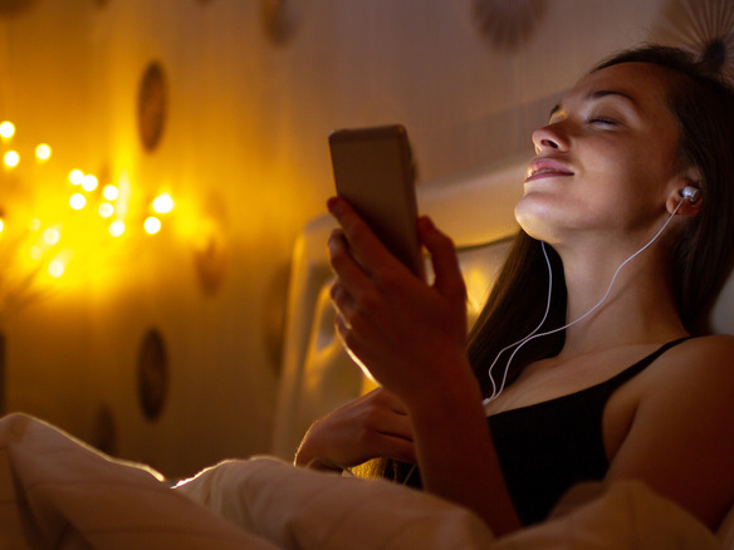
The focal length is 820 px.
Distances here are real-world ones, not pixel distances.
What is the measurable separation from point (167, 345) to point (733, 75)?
6.65 feet

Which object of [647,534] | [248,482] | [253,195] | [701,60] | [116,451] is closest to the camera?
[647,534]

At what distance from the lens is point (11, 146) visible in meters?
2.96

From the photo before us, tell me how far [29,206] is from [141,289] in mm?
498

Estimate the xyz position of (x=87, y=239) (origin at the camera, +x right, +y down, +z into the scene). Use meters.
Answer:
(-1.03, -0.13, 3.03)

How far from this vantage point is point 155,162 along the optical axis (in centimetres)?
289

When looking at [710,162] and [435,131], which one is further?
[435,131]

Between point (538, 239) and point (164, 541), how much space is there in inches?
31.7

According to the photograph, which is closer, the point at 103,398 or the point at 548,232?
the point at 548,232

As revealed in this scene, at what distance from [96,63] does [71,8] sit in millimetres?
232

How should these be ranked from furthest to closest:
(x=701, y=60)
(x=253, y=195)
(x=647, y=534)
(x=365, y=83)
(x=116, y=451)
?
1. (x=116, y=451)
2. (x=253, y=195)
3. (x=365, y=83)
4. (x=701, y=60)
5. (x=647, y=534)

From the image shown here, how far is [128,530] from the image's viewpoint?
0.55 metres

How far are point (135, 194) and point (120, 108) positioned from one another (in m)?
0.35

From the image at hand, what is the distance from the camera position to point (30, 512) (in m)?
0.63

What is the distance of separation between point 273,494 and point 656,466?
1.22ft

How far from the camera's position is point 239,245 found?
247 cm

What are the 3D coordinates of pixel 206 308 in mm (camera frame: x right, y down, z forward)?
(-511, 106, 2613)

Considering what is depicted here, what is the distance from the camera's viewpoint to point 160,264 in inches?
113

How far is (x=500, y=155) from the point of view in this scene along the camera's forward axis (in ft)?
5.51

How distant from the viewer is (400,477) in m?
1.11

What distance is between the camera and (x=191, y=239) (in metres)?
2.73

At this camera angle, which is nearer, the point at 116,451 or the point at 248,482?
the point at 248,482

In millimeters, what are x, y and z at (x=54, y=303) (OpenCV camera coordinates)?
(-1165, 106, 3054)
